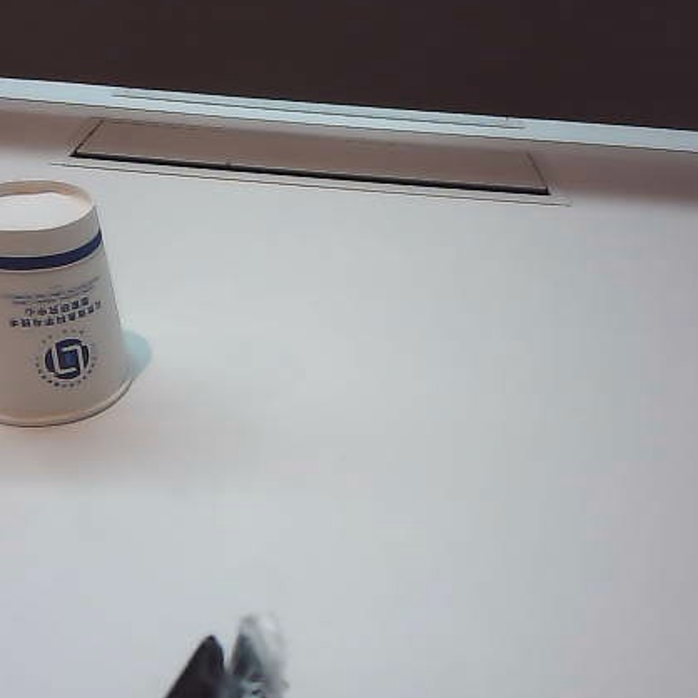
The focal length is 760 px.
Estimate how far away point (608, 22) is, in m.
0.624
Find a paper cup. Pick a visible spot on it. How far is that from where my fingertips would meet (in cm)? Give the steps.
Where the fingertips would meet: pixel (230, 647), depth: about 9.6 cm
Paper cup: pixel (45, 328), depth: about 30.7 cm
Ahead = object depth - fingertip depth = 30.7 - 9.6 = 21.1 cm
Right of the fingertips: about -9.4 cm
Down from the fingertips: about -4.7 cm
Total distance = sqrt(ahead^2 + right^2 + down^2) = sqrt(21.1^2 + (-9.4)^2 + (-4.7)^2) = 23.6 cm
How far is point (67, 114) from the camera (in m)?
0.675
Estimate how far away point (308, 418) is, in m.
0.343
